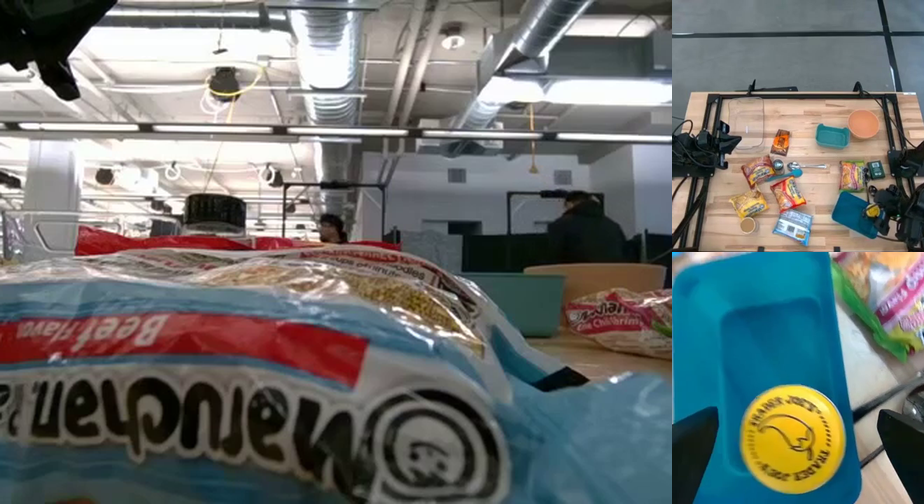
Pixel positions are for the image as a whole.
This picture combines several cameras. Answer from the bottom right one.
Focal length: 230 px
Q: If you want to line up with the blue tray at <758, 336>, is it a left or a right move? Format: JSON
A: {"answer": "left"}
